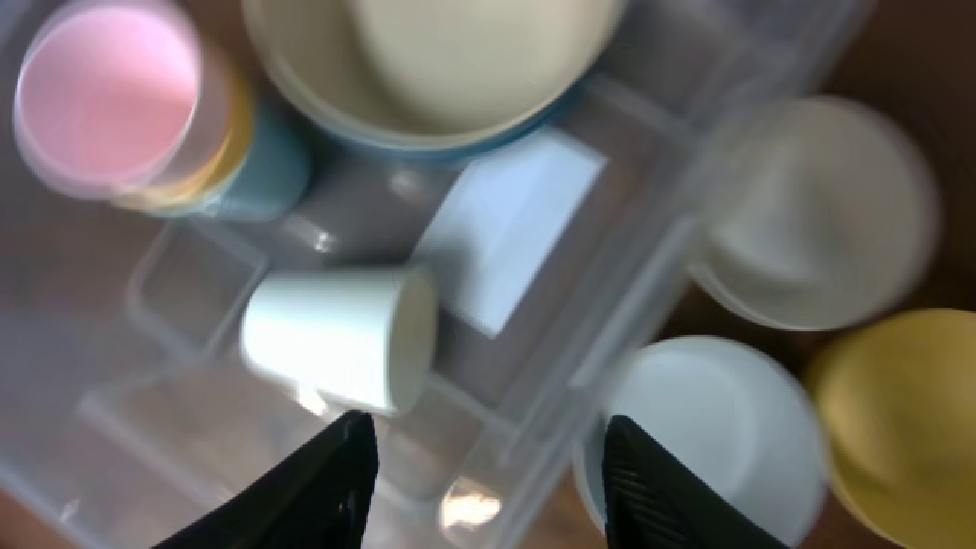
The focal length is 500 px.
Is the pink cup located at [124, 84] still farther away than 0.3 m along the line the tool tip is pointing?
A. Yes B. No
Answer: B.
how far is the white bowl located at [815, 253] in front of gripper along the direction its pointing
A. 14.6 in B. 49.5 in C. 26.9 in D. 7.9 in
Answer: D.
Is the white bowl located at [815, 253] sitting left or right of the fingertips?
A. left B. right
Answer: B.
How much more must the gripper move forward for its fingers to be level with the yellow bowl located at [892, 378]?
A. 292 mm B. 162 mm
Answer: B.
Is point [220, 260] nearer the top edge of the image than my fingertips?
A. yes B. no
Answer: A.
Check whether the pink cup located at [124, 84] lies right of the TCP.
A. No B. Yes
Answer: A.
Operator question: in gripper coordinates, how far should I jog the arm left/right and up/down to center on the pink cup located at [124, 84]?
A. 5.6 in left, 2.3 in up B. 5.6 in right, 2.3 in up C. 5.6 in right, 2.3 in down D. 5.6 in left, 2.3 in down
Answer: A.
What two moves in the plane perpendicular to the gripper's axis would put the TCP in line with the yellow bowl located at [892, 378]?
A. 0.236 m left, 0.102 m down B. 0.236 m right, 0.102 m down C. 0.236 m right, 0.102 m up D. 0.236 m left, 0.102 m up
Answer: B.
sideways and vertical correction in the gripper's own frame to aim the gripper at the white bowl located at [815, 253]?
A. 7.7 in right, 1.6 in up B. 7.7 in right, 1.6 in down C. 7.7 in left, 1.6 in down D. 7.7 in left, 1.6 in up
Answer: B.
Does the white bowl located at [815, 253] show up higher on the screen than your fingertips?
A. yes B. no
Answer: A.
